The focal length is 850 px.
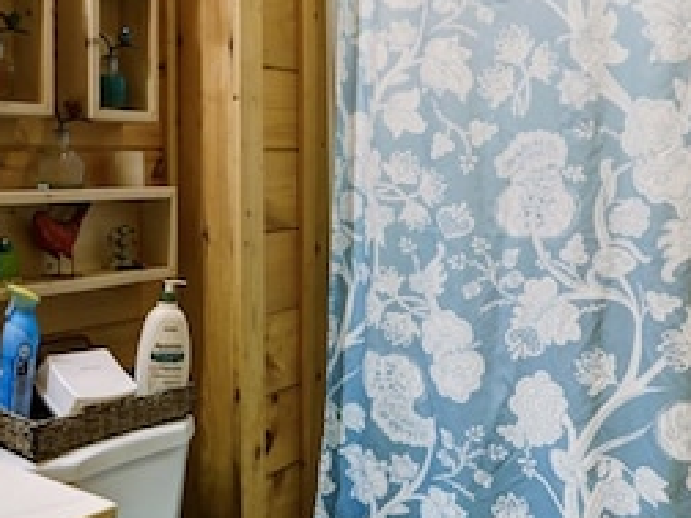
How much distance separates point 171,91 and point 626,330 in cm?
94

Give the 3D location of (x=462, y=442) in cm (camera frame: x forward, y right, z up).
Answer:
(169, 20, -34)

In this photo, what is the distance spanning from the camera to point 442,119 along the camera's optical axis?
166 cm

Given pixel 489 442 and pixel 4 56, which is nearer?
pixel 4 56

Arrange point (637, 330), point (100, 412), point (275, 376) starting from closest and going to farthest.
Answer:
point (100, 412) < point (637, 330) < point (275, 376)

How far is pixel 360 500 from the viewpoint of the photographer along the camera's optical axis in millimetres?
1789

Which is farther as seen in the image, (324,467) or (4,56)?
(324,467)

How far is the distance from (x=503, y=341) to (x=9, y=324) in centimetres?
88

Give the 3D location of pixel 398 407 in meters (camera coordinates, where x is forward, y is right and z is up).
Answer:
(1.74, 0.09, -0.28)

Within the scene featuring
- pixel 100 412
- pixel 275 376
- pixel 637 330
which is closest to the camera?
pixel 100 412

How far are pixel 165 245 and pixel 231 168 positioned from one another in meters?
0.20

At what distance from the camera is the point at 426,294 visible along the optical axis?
5.57 ft

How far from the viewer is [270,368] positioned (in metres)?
1.80

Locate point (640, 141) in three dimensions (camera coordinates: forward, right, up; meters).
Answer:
(1.52, 0.47, 0.20)

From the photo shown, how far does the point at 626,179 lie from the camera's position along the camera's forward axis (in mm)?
1535

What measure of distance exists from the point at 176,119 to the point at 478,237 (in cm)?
63

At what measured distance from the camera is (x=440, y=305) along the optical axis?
168cm

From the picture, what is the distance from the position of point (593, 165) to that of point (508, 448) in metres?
0.53

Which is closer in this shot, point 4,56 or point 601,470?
point 4,56

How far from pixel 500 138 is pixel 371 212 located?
29 cm

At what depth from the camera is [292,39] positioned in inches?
71.6

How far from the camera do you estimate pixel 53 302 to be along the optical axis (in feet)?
4.84

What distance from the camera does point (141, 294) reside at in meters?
1.66
